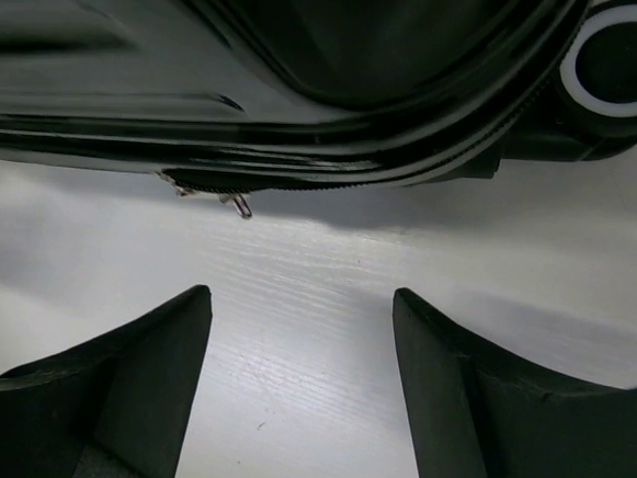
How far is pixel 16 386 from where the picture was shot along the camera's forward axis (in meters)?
0.063

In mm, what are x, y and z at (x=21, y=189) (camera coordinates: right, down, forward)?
(-244, -41, 345)

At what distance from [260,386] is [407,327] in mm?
178

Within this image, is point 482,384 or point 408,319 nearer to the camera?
point 482,384

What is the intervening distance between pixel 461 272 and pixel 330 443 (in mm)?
130

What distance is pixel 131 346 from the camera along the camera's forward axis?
9.0 centimetres

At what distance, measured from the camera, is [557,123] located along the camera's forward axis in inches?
7.40

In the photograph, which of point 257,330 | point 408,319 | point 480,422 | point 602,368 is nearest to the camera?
point 480,422

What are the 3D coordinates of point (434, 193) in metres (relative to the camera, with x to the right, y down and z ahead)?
(0.065, -0.025, 0.243)

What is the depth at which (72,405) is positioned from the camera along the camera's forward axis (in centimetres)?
6.6

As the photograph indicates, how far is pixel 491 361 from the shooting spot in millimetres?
83

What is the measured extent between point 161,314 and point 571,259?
20.1cm

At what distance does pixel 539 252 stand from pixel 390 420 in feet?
0.411

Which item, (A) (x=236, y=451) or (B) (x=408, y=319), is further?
(A) (x=236, y=451)

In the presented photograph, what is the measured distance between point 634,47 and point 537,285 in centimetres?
11.5

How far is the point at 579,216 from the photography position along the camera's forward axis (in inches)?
8.56

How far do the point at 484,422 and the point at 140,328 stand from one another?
0.078m

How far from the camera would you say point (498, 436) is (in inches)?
2.42

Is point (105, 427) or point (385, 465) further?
point (385, 465)

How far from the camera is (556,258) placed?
22.1 cm

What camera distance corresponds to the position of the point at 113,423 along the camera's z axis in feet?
0.258

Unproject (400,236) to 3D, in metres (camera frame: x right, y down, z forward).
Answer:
(0.047, -0.001, 0.248)

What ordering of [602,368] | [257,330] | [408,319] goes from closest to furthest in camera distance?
[408,319]
[602,368]
[257,330]
